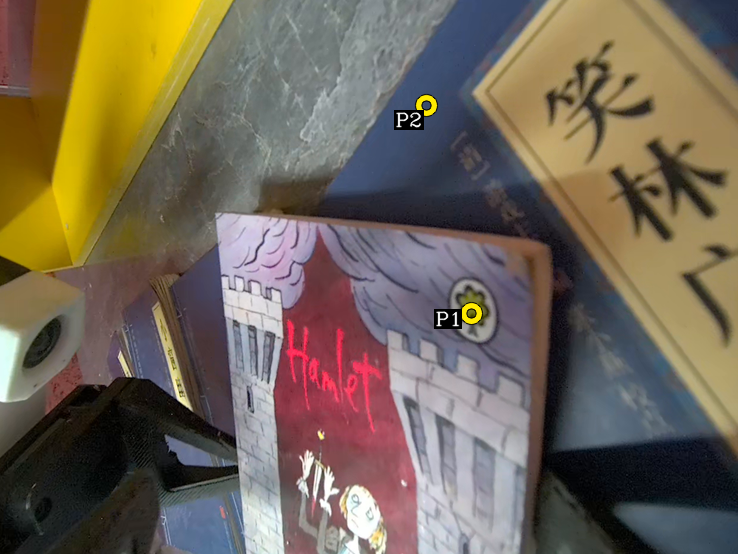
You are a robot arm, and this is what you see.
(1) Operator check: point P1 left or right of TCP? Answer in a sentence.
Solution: It's right for point P1.
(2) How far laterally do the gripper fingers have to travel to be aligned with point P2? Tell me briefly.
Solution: Just about 22 mm right.
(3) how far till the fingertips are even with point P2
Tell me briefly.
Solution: 41 mm or so.
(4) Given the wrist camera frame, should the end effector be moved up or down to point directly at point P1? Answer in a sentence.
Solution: It has to go up to point at point P1.
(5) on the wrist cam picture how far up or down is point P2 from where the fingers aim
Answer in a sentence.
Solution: Move 77 mm up.
